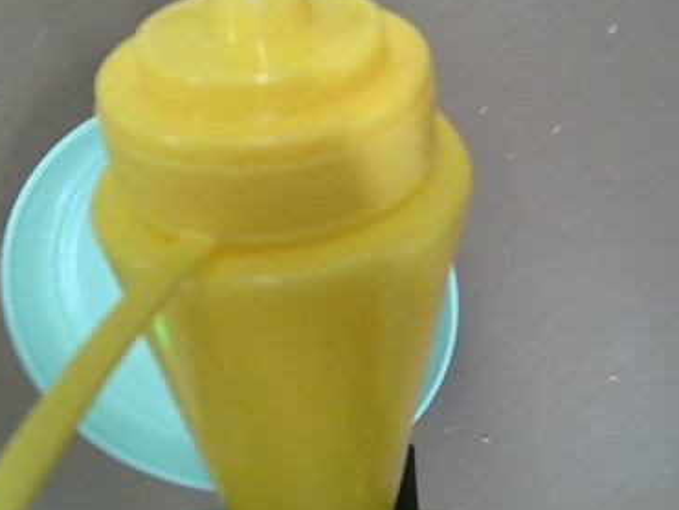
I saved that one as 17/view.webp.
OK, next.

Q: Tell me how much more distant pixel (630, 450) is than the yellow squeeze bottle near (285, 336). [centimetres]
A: 27.1 cm
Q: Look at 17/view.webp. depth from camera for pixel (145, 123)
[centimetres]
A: 8.3 cm
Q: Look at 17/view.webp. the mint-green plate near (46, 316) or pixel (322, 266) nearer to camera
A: pixel (322, 266)
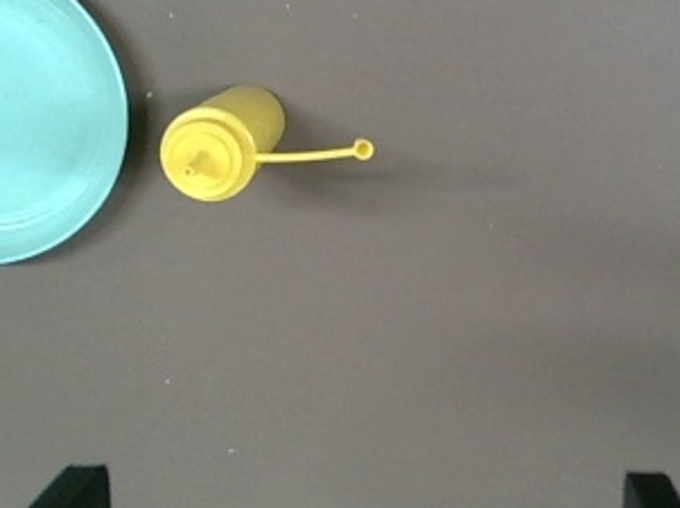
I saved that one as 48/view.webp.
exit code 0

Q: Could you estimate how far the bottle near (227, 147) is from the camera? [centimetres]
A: 43.1 cm
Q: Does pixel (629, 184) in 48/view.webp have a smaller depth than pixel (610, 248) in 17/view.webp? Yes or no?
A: no
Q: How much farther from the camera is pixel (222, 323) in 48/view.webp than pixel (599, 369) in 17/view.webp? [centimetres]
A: 27.1 cm
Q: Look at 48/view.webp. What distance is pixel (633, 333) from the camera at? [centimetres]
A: 60.5 cm
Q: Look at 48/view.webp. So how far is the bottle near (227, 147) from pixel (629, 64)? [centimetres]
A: 28.1 cm
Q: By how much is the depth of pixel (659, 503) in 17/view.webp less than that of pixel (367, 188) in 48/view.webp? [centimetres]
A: 20.6 cm
